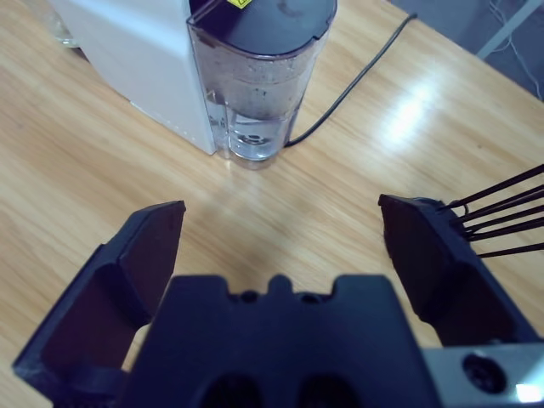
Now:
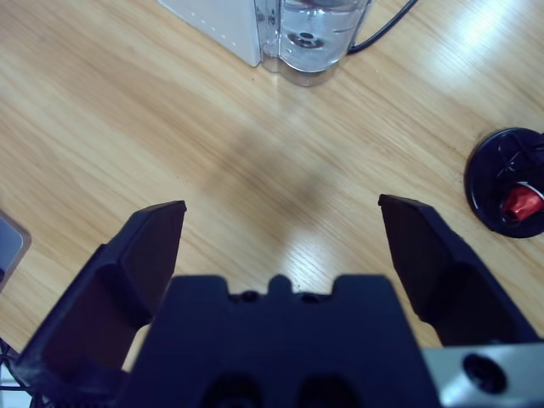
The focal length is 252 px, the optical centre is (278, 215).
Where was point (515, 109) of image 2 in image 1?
[416, 184]
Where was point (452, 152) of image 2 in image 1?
[372, 218]
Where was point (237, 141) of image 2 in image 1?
[195, 213]
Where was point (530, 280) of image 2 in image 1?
hidden
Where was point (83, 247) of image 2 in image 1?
[33, 319]
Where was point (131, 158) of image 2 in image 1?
[93, 230]
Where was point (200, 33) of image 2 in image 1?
[166, 129]
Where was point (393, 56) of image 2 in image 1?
[320, 148]
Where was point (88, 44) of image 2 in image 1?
[65, 134]
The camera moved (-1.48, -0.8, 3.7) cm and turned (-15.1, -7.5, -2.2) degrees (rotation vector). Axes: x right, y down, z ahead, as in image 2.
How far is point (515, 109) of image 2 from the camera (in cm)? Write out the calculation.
Match in image 1: (416, 184)
Lens distortion: too large to triangulate
Estimated depth ≈ 25.4 cm
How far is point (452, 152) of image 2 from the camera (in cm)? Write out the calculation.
Match in image 1: (372, 218)
Lens distortion: small
Corrected for the turn = (372, 218) rotated by (15.1, 7.5, 2.2) degrees = (417, 153)
Parallax in x = 417 - 452 = -35 px
Pixels from centre = 417 - 278 = 139 px
Depth = (focal length * move right - pixels from centre * move ahead) / parallax = (252 * (-1.48) - 139 * 3.7) / (-35) = (-372.96 - 514.3) / (-35) = -887.26 / (-35) = 25.4 cm
